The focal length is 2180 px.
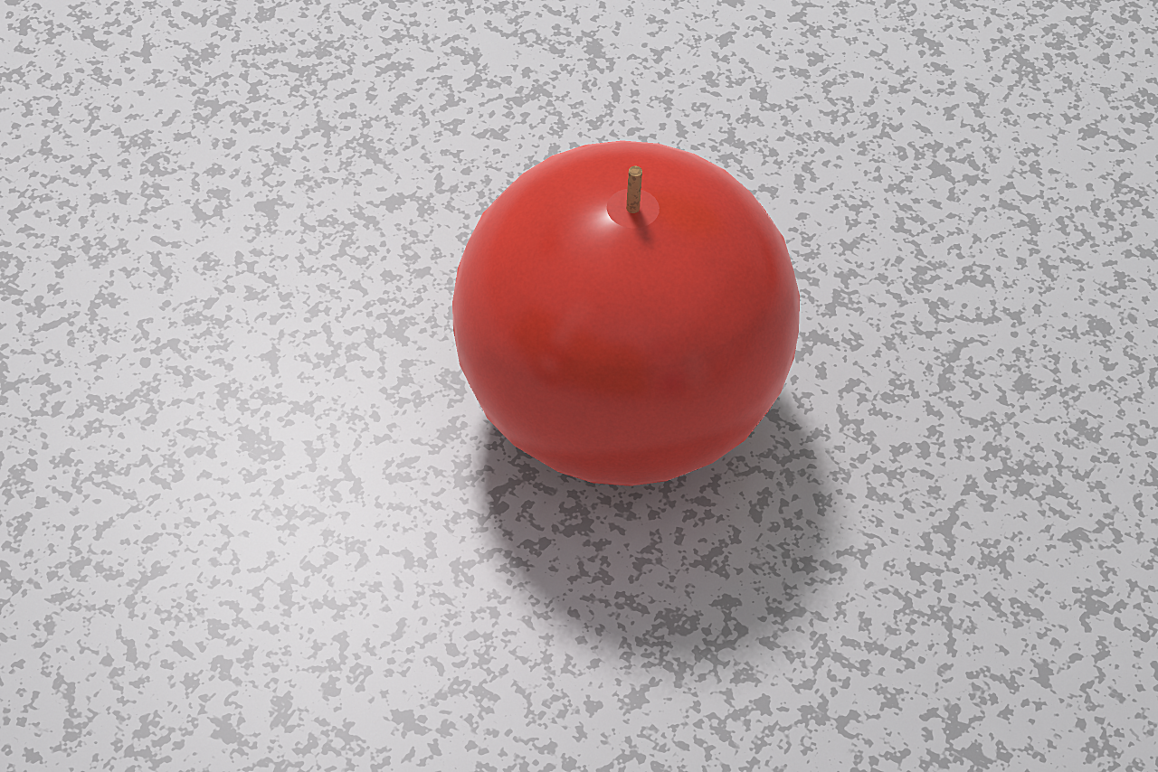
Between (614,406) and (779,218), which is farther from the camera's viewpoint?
(779,218)

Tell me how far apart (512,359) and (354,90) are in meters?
0.125

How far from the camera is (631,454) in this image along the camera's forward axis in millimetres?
406

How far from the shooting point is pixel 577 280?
1.298 ft

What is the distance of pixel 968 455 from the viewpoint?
0.447 metres

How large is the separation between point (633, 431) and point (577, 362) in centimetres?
1.7

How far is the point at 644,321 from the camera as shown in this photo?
0.393 metres

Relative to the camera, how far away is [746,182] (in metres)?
0.489

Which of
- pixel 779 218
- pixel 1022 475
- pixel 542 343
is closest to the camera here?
pixel 542 343

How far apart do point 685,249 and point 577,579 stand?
2.83 inches

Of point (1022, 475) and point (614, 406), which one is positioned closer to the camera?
point (614, 406)

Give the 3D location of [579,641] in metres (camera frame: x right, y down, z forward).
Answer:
(0.000, 0.049, 0.419)

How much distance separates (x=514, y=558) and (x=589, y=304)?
6.2cm

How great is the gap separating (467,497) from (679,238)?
75 mm

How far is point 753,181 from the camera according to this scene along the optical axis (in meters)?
0.490

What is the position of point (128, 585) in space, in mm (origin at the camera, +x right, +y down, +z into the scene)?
(-87, 39, 423)

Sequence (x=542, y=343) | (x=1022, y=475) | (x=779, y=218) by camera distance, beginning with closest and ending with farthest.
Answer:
(x=542, y=343)
(x=1022, y=475)
(x=779, y=218)

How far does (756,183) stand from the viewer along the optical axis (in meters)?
0.489

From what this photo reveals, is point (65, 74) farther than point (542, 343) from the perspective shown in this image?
Yes

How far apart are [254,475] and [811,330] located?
12.1 centimetres

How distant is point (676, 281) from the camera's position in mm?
396

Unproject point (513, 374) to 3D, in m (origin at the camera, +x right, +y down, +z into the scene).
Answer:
(-0.012, -0.002, 0.403)

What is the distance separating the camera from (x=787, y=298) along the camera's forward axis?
1.351 feet
